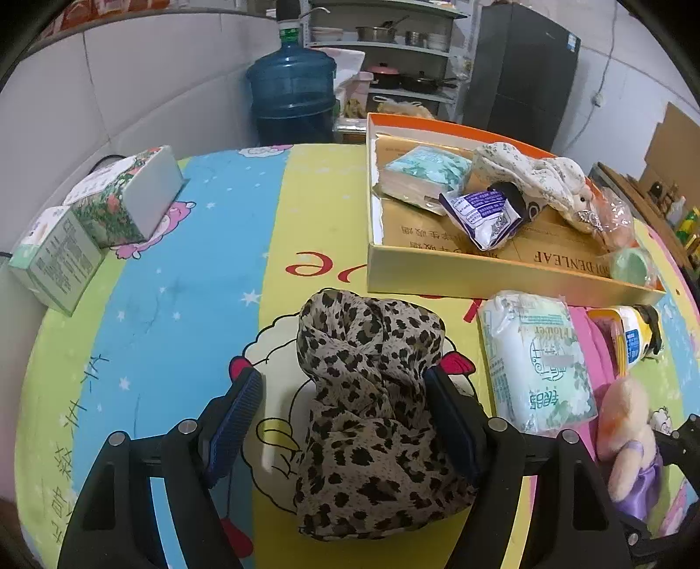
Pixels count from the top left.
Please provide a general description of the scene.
A table with a colourful, cartoon-patterned covering holds a folded piece of fabric, a shallow open box of assorted items, soft packs and small cartons. Behind it are shelves with cookware, a large water container and a tall dark cabinet-like object. Dark gripper parts are visible along the lower edge of the view.
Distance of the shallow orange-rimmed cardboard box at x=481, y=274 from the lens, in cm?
About 12.4 centimetres from the camera.
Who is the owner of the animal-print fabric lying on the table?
The photograph does not indicate who owns the fabric.
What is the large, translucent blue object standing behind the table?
It is a large water bottle of the kind used with a pump or dispenser.
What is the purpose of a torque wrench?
A torque wrench is used to tighten a fastener to a specified torque.
